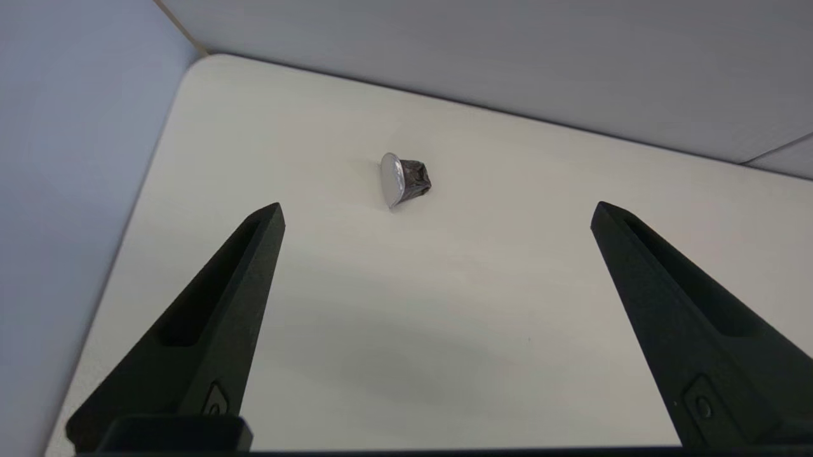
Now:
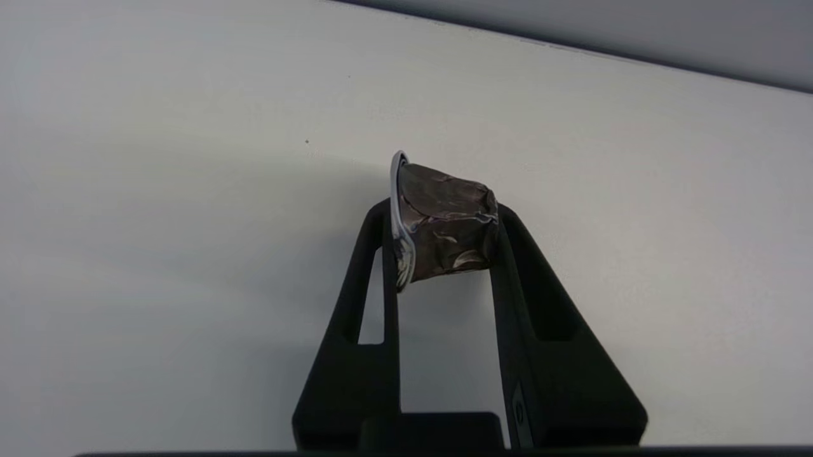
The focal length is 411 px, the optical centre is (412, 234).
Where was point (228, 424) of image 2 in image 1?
[327, 271]
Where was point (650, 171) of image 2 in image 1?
[511, 175]
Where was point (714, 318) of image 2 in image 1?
[539, 238]
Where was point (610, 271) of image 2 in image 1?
[493, 215]
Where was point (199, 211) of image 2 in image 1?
[322, 184]
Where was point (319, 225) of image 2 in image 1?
[371, 191]
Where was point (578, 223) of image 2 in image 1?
[480, 195]
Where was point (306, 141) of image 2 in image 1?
[368, 158]
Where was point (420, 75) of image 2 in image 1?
[416, 133]
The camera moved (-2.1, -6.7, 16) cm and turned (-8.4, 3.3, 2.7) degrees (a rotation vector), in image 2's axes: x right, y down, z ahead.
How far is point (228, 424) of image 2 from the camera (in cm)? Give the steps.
In image 1: (327, 271)
Lens distortion: small
Without the rotation = (327, 271) rotated by (8.4, -3.3, -2.7) degrees = (303, 215)
Shift in y = 215 − 424 = -209 px
Pixels from centre = 215 − 234 = -19 px
Depth = (focal length × move down − pixels from centre × move ahead) ÷ shift = (411 × (-6.7) − (-19) × 16) ÷ (-209) = (-2753.7 − (-304)) ÷ (-209) = -2449.7 ÷ (-209) = 11.7 cm
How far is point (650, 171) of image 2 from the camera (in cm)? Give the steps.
In image 1: (511, 175)
Lens distortion: small
Without the rotation = (511, 175) rotated by (8.4, -3.3, -2.7) degrees = (485, 109)
Shift in x = 485 − 650 = -165 px
Pixels from centre = 485 − 412 = 73 px
Depth = (focal length × move right − pixels from centre × move ahead) ÷ shift = (411 × (-2.1) − 73 × 16) ÷ (-165) = (-863.1 − 1168) ÷ (-165) = -2031.1 ÷ (-165) = 12.3 cm
